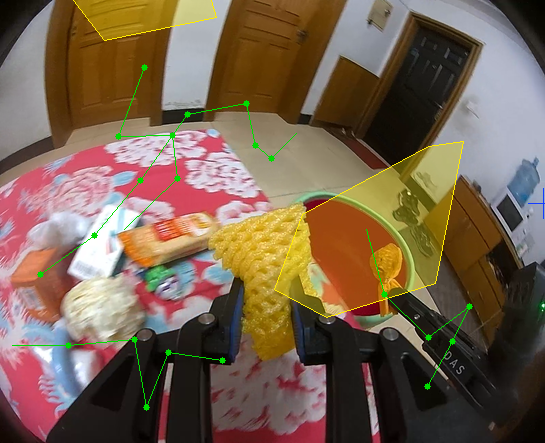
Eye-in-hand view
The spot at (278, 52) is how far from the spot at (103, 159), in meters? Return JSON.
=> {"value_m": 1.98}
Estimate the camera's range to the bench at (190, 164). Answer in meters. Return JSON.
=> {"value_m": 0.29}
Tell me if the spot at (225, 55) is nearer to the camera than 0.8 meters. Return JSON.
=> {"value": false}
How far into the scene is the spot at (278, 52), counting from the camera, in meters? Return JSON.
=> {"value_m": 1.47}
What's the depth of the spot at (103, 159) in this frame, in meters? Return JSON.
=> {"value_m": 0.25}
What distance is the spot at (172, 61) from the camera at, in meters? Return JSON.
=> {"value_m": 1.01}
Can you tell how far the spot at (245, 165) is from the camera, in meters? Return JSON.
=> {"value_m": 1.29}
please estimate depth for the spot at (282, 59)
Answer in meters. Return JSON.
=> {"value_m": 1.55}
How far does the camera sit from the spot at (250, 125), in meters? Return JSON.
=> {"value_m": 1.69}
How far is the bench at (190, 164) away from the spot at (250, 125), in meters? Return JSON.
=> {"value_m": 1.61}
